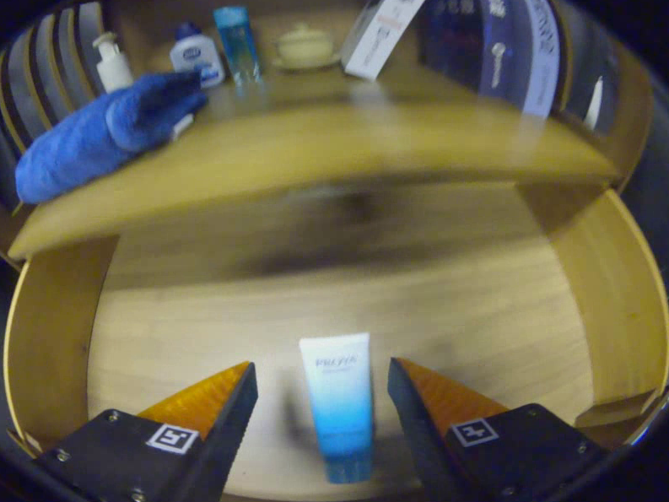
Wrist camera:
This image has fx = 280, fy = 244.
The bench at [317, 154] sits 14.0 centimeters from the camera.
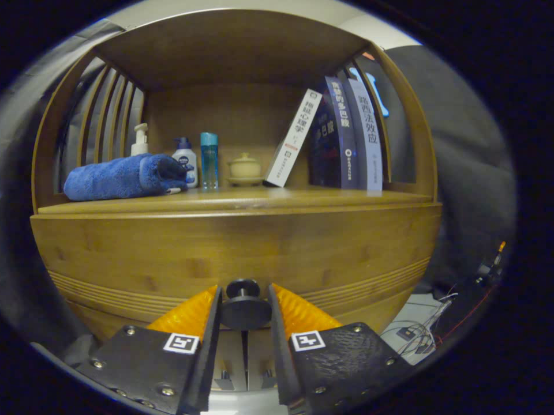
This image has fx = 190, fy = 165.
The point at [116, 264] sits 11.5 centimeters from the camera.
